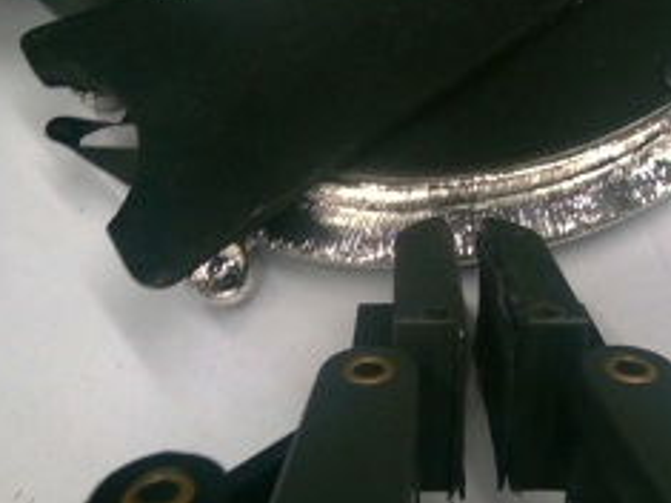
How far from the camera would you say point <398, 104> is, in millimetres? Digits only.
101
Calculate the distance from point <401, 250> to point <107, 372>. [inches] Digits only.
2.4
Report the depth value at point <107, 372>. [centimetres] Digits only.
11.6
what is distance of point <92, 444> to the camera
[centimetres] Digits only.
11.0
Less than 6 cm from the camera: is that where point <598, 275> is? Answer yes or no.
no
